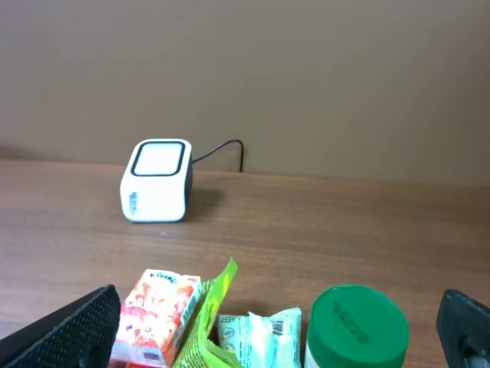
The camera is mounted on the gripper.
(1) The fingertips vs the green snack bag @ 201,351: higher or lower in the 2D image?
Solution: higher
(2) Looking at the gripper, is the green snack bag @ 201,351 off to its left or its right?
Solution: left
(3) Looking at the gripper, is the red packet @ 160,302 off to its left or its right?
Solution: left
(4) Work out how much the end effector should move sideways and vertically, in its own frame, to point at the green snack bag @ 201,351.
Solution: left by 5 cm, down by 12 cm
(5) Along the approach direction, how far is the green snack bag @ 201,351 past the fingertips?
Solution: approx. 8 cm
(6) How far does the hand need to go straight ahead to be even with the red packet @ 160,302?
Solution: approx. 12 cm
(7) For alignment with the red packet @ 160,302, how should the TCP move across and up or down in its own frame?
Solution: left by 9 cm, down by 12 cm
